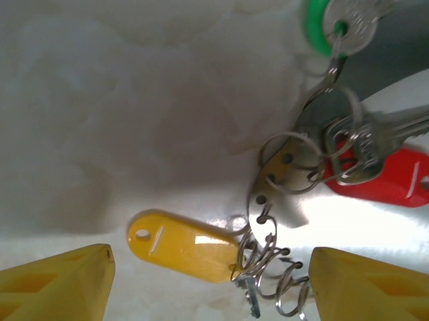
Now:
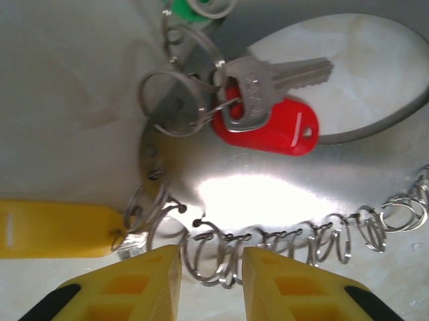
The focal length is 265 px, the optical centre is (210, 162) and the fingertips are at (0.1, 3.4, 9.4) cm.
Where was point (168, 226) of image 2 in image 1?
[273, 268]
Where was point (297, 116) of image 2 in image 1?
[414, 166]
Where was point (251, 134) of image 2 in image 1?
[361, 185]
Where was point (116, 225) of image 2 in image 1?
[233, 259]
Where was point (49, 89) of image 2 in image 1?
[204, 122]
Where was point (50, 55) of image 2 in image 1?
[210, 94]
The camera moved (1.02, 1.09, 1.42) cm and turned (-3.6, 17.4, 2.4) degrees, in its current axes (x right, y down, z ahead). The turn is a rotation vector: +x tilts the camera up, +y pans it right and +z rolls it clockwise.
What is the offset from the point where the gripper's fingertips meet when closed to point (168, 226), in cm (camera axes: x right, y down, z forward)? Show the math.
Match in image 1: (273, 268)
Lens distortion: small
Without the rotation = (273, 268) rotated by (3.6, -17.4, -2.4) degrees = (195, 246)
Disparity in x = 195 − 168 = 27 px
Pixels from centre = 195 − 210 = -15 px
Depth = (focal length × move right − pixels from centre × move ahead) ÷ disparity = (265 × 1.02 − (-15) × 1.42) ÷ 27 = (270.3 − (-21.3)) ÷ 27 = 291.6 ÷ 27 = 10.8 cm
Right of the camera = (x − centre x) × depth ÷ focal length = (168 − 210) × 10.8 ÷ 265 = -1.7 cm
Down from the camera = (y − centre y) × depth ÷ focal length = (226 − 162) × 10.8 ÷ 265 = 2.6 cm
Offset = (right, down, depth) − fingertips = (-1.7, 2.6, 10.8) − (0.1, 3.4, 9.4) = (-1.8, -0.8, 1.4) cm
Would closing now pinch that exact spot? no
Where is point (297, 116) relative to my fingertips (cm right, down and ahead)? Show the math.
Match in image 1: (414, 166)
Lens distortion: small
Without the rotation = (414, 166) rotated by (3.6, -17.4, -2.4) degrees = (307, 144)
Disparity in y = 144 − 116 = 28 px
Pixels from centre = 144 − 162 = -18 px
Depth = (focal length × move down − pixels from centre × move ahead) ÷ disparity = (265 × 1.09 − (-18) × 1.42) ÷ 28 = (288.85 − (-25.56)) ÷ 28 = 314.41 ÷ 28 = 11.2 cm
Right of the camera = (x − centre x) × depth ÷ focal length = (297 − 210) × 11.2 ÷ 265 = 3.7 cm
Down from the camera = (y − centre y) × depth ÷ focal length = (116 − 162) × 11.2 ÷ 265 = -1.9 cm
Offset = (right, down, depth) − fingertips = (3.7, -1.9, 11.2) − (0.1, 3.4, 9.4) = (3.6, -5.3, 1.8) cm
Would closing now pinch that exact spot? no
